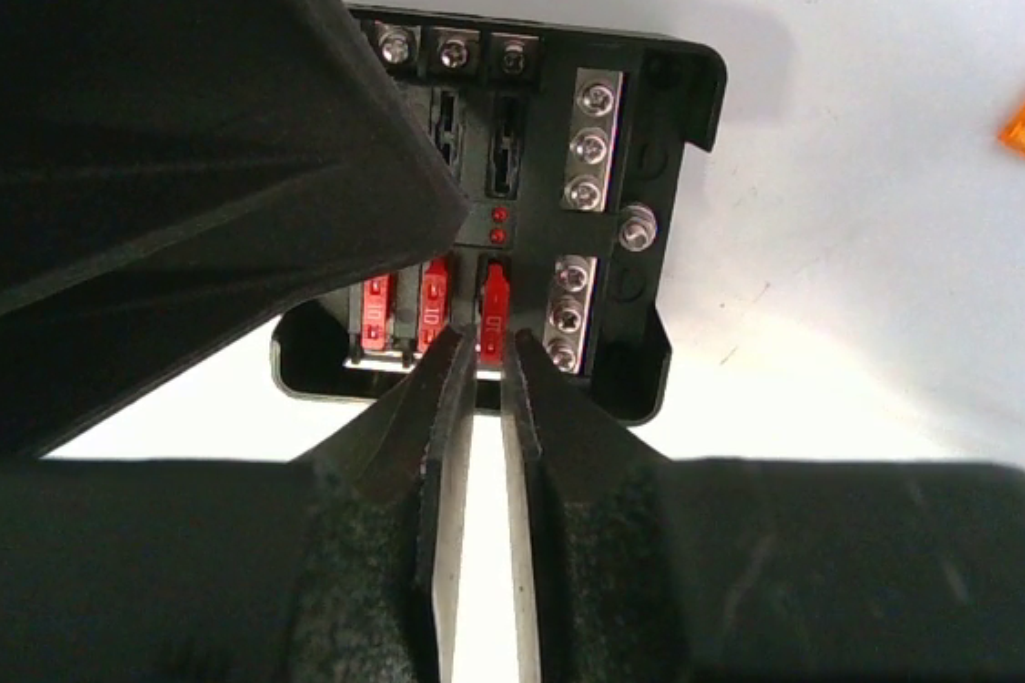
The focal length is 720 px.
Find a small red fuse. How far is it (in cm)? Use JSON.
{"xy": [497, 292], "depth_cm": 16.2}
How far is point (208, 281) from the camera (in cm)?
8.8
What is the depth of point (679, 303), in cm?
19.7
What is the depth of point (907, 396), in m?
0.208
